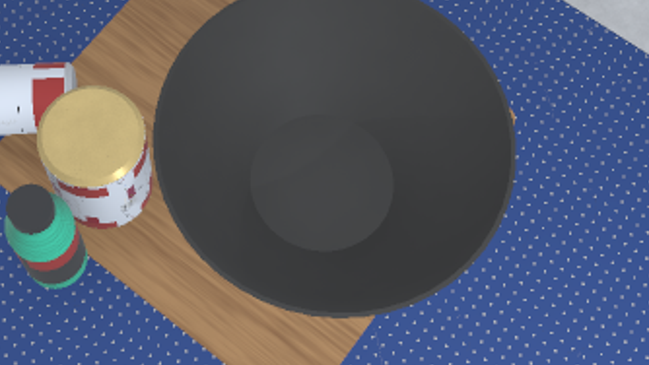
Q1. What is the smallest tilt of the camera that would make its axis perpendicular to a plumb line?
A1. about 71°

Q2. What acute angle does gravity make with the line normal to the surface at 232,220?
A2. about 54°

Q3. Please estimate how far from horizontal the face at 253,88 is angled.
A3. about 54°

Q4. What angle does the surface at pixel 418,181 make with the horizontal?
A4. about 53°

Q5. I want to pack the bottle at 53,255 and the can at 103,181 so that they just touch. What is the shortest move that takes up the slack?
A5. about 0.3 inches

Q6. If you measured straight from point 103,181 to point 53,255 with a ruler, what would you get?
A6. about 2.4 inches

